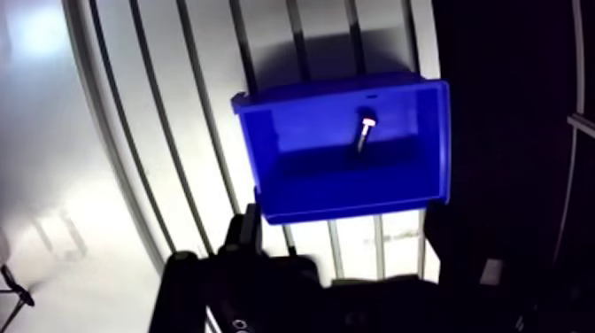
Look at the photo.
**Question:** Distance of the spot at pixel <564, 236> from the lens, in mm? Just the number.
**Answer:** 1329

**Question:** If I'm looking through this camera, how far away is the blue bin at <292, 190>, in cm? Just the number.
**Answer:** 30.7

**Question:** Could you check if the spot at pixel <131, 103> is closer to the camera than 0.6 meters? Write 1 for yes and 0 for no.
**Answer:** 1

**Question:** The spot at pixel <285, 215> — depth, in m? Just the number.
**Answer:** 0.283

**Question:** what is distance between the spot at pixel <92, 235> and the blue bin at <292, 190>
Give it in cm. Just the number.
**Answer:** 29.3

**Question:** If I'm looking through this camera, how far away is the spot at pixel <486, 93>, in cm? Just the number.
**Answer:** 110.5

